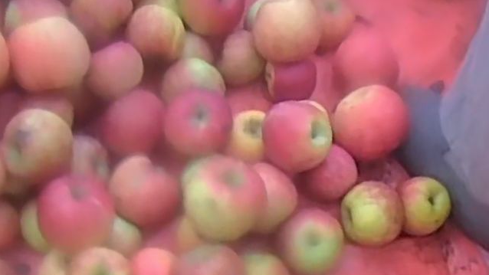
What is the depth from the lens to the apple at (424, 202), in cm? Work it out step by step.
Edges: (423, 176), (423, 236)
Physical size across the line of sight ≈ 7.0 cm
Size in pixels = 236 - 176 = 60 px
Focal length ≈ 600 px
Depth = focal length · physical size / size in pixels = 600 · 7.0 / 60 = 70.0 cm
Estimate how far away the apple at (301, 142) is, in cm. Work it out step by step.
Edges: (297, 100), (297, 174)
Physical size across the line of sight ≈ 8.3 cm
Size in pixels = 174 - 100 = 74 px
Depth = focal length · physical size / size in pixels = 600 · 8.3 / 74 = 67.3 cm
